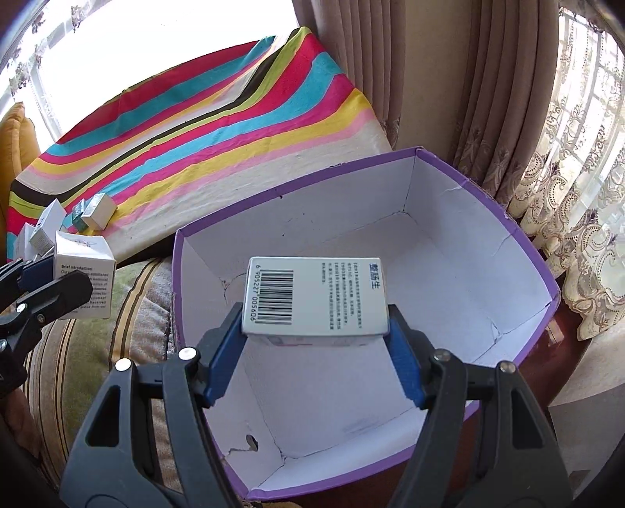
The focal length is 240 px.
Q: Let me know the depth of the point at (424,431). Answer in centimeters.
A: Maybe 4.3 cm.
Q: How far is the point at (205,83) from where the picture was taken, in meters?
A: The point at (205,83) sits about 0.522 m away.
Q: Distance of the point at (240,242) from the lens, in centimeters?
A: Around 25.9 cm.
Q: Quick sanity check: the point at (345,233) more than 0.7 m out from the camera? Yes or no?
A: no
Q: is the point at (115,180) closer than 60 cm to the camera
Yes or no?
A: yes
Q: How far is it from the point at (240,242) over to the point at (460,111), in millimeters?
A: Looks like 917 mm.
